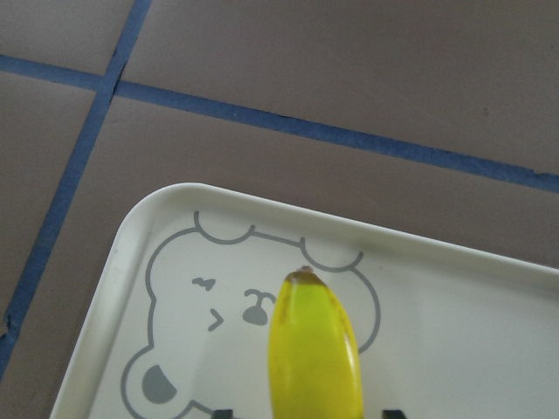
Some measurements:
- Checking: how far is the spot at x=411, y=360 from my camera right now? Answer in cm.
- 18.5 centimeters
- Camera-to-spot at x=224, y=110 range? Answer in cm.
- 22.2 centimeters
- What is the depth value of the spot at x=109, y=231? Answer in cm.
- 20.6 centimeters
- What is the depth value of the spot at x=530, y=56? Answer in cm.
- 22.7 centimeters
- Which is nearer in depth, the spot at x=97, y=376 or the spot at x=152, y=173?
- the spot at x=97, y=376
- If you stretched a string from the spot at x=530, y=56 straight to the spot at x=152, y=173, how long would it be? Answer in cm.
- 21.8 centimeters
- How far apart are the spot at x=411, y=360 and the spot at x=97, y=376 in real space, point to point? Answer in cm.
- 14.3 centimeters
